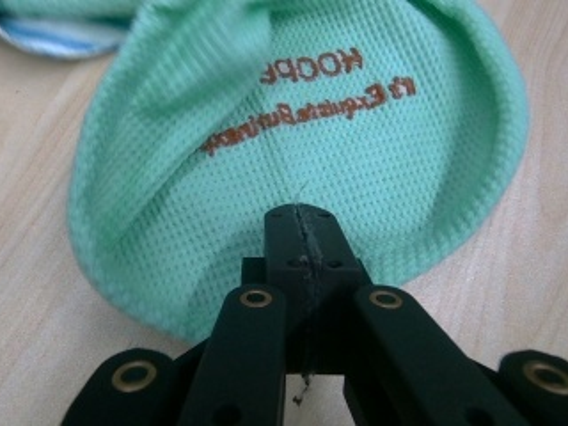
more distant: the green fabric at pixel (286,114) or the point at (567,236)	The point at (567,236).
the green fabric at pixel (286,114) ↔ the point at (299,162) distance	0.014 m.
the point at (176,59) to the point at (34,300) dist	0.076 m.
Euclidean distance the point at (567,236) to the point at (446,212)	0.041 m.
